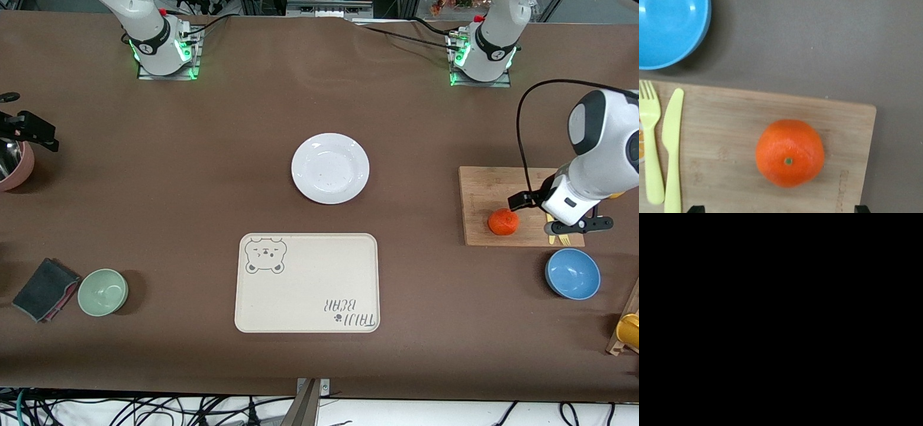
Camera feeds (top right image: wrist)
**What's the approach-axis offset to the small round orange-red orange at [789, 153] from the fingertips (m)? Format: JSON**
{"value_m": 0.091}

